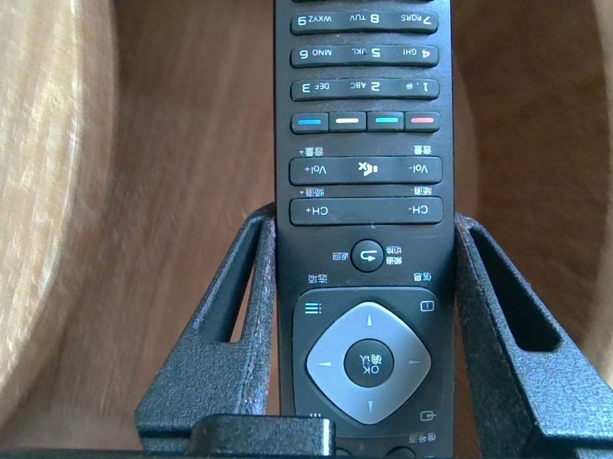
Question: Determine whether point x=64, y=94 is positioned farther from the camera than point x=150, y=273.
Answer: No.

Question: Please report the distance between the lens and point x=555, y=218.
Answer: 0.149 m.

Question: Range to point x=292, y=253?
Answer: 0.116 m.

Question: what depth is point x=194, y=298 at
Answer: 0.238 m.

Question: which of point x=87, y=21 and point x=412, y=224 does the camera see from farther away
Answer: Point x=87, y=21.

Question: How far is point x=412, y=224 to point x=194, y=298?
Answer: 0.161 m.

